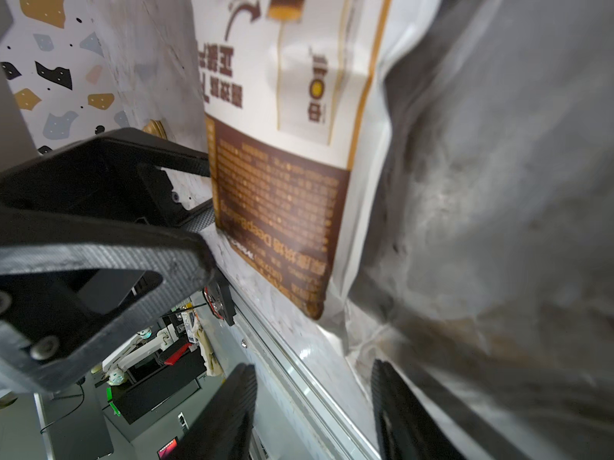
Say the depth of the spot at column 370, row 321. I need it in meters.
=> 0.102 meters or so.
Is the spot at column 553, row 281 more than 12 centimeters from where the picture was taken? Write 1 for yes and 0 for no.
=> 0
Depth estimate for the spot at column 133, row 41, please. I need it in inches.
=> 9.4 inches from the camera.
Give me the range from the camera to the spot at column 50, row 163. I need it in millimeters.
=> The depth is 118 millimeters.
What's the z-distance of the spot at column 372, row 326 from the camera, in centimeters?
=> Its depth is about 10.2 centimeters.
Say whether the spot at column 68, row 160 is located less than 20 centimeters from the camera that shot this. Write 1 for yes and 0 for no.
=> 1
